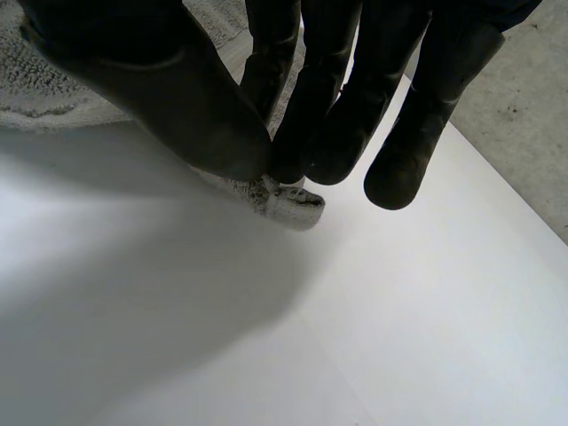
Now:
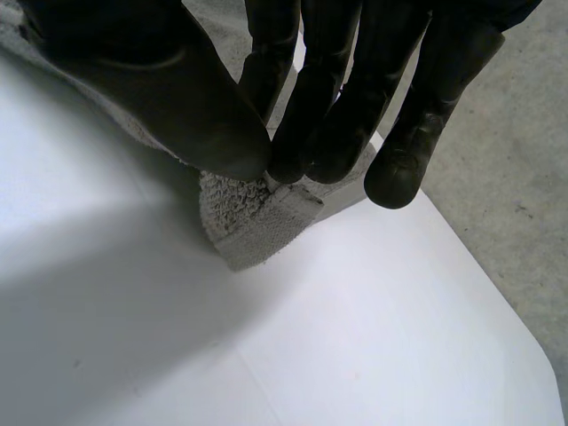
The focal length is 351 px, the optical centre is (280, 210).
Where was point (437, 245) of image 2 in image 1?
[539, 249]
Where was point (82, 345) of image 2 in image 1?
out of view
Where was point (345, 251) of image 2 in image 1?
[455, 276]
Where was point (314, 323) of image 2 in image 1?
[445, 374]
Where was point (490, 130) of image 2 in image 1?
out of view
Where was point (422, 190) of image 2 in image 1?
[508, 184]
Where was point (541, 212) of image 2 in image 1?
out of view
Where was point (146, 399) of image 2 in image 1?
out of view
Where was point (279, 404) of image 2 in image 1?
out of view
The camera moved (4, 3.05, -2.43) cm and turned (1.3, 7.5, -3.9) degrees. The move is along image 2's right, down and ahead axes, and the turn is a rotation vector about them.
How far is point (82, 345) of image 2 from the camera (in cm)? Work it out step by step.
In image 1: out of view, so can't triangulate
Estimated depth ~ 13.7 cm
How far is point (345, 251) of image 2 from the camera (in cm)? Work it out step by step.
In image 1: (455, 276)
Lens distortion: small
With the camera's turn undone = (455, 276) rotated by (-1.3, -7.5, 3.9) degrees = (397, 290)
Parallax in x = 397 - 345 = 52 px
Pixels from centre = 397 - 280 = 117 px
Depth = (focal length * move right - pixels from centre * move ahead) / parallax = (351 * 4 - 117 * (-2.43)) / 52 = (1404 - (-284.31)) / 52 = 1688.31 / 52 = 32.5 cm
